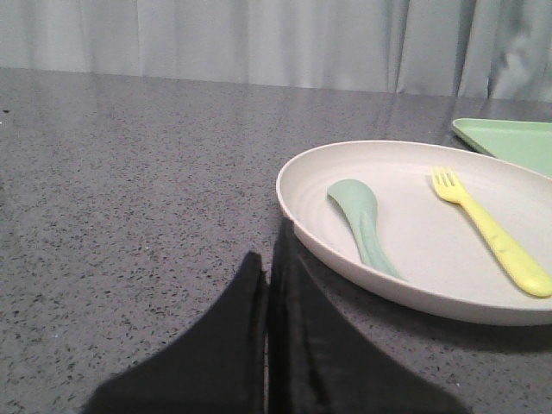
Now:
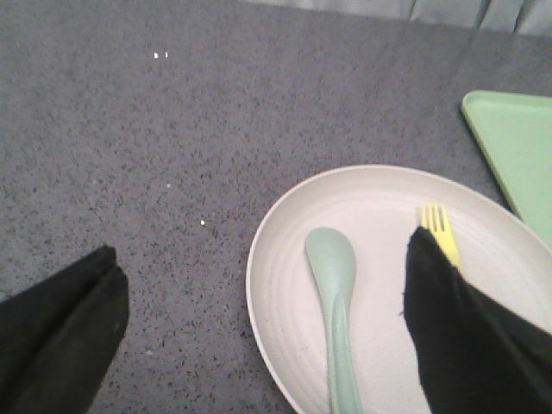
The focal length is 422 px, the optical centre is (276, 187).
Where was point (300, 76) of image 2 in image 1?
[307, 117]
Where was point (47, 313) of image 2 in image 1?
on the gripper
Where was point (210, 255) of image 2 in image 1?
[239, 205]
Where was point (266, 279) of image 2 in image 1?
[294, 208]
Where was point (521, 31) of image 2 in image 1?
[494, 97]
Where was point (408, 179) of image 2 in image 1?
[414, 153]
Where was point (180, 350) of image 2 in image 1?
[216, 256]
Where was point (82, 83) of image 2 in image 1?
[120, 121]
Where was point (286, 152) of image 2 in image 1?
hidden
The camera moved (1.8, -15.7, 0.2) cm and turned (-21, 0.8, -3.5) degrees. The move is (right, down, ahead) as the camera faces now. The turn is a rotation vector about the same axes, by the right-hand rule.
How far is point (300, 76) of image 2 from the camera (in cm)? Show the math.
Match in image 1: (307, 117)
Lens distortion: small
Corrected for the turn = (307, 117) rotated by (21, -0.8, 3.5) degrees = (315, -58)
Shift in y = -58 − 76 = -134 px
Pixels from centre = -58 − 187 = -245 px
Depth = (focal length × move down − pixels from centre × move ahead) / shift = (422 × (-15.7) − (-245) × 0.2) / (-134) = (-6625.4 − (-49)) / (-134) = -6576.4 / (-134) = 49.1 cm
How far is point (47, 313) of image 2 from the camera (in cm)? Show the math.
Match in image 1: it moves with the camera, so can't triangulate
Depth ≈ 7.1 cm
